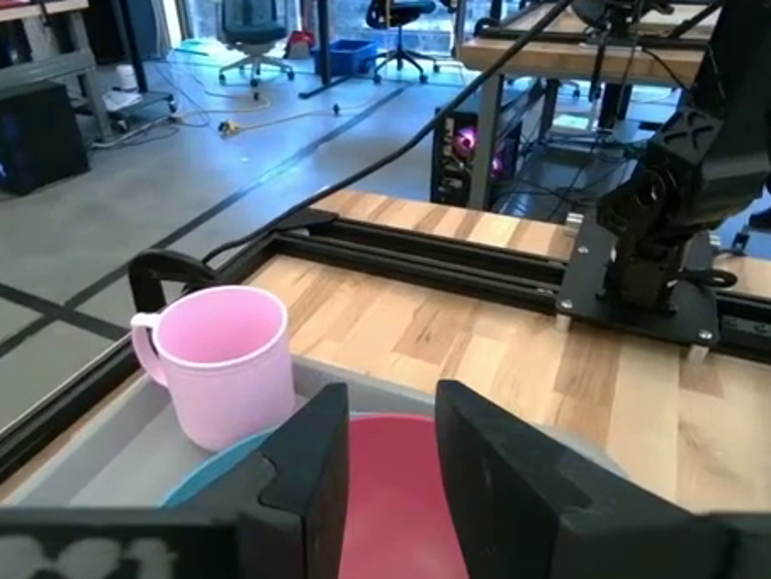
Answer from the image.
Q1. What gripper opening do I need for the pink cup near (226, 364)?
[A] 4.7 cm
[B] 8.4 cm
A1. [B] 8.4 cm

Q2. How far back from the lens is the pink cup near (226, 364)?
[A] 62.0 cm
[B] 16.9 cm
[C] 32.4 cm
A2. [C] 32.4 cm

